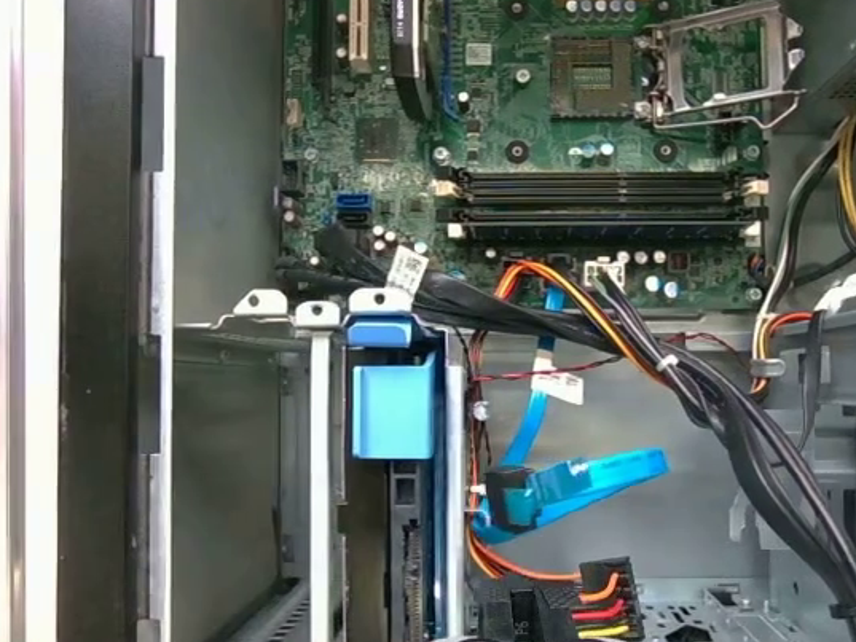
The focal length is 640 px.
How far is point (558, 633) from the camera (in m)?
0.126
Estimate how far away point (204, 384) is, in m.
0.244
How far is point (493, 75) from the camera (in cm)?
32.2
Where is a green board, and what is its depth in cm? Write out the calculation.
Pixel: (349, 142)
Edge pixels: (284, 137), (762, 144)
Size in pixels = √((762 - 284)² + (144 - 137)²) = 478 px
Actual size ≈ 24.3 cm
Distance from the camera = focal length × actual size / size in pixels = 640 × 24.3 / 478 = 32.5 cm
